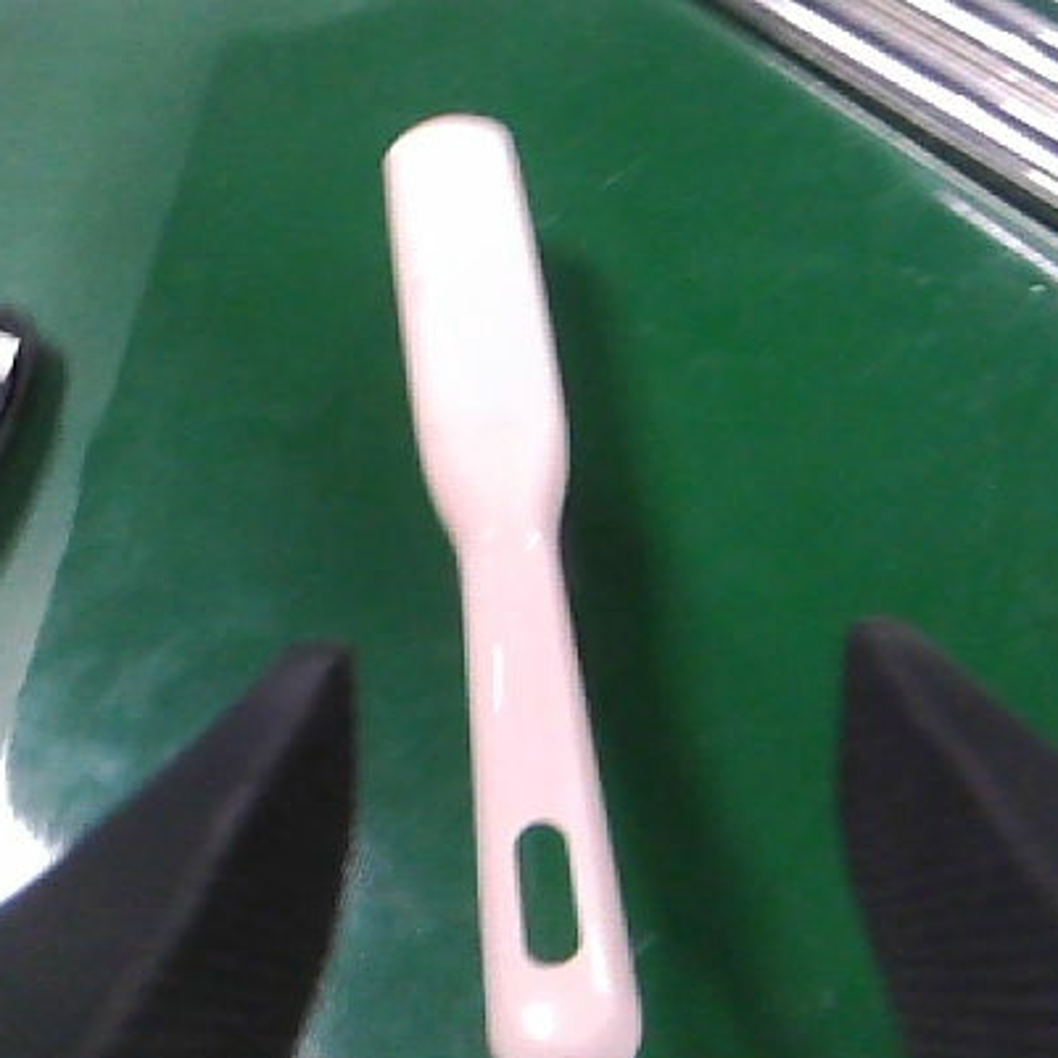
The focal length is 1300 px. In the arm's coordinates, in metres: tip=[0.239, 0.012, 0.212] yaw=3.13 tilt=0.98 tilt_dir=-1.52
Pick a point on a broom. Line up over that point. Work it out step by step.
Broom: at (484, 420)
Where the gripper would land: (631, 992)
Gap right in the picture ≈ -0.035 m
Gap up in the picture ≈ 0.136 m
Picture right, in the arm's axes = (cos(yaw), sin(yaw)) = (cos(3.13), sin(3.13)) = (-1.000, 0.012)
Picture up, in the arm's axes = (-sin(yaw), cos(yaw)) = (-0.012, -1.000)
Move = gap right × picture right + gap up × picture up = -0.035 × (-1.000, 0.012) + 0.136 × (-0.012, -1.000) = (0.033, -0.136) m
Target = tip + move = (0.239, 0.012) + (0.033, -0.136) = (0.272, -0.124) m
Distance to move = √(0.033² + (-0.136)²) = 0.140 m
Lined up to begin with (within 0.02 m)? 0.140 ≥ 0.02, so no
